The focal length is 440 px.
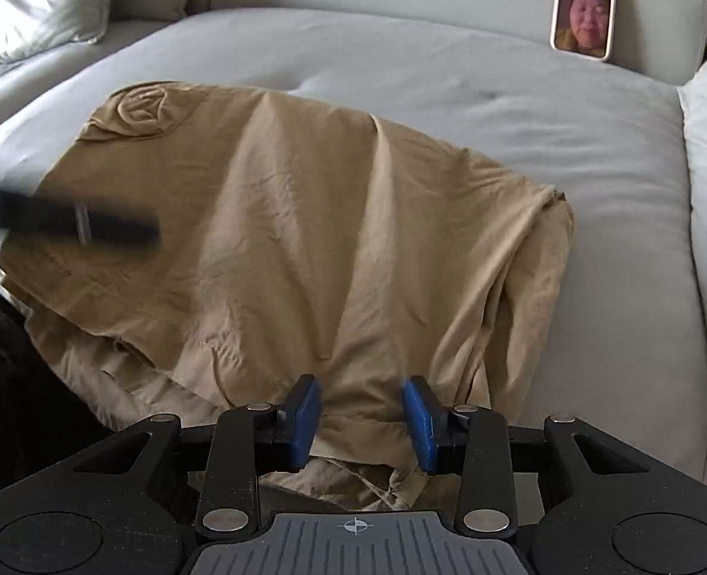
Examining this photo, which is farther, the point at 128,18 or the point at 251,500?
the point at 128,18

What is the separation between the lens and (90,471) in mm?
66

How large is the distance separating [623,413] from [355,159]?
15.1 centimetres

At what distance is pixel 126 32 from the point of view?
25.86 inches

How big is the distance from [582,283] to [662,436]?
0.09 meters

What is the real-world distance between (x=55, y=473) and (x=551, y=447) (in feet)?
0.31

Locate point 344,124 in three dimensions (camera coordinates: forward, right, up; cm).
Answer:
(18.3, -0.4, 7.0)

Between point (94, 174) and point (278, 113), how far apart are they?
0.09 m

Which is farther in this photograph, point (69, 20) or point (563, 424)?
point (69, 20)

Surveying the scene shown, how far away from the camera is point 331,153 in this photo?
17.7 centimetres

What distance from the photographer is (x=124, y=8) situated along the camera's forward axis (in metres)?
0.68

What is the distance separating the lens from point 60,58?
59.3cm

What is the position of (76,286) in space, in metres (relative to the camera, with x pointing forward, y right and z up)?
(0.147, -0.107, 0.001)

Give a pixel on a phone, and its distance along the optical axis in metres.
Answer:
(586, 6), 0.412 metres

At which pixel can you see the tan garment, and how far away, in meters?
[304, 251], 0.157 meters

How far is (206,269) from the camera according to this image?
15.9 cm

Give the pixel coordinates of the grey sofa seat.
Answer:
(559,115)

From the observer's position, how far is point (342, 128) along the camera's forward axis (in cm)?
18.2

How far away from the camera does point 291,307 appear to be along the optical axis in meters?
0.15
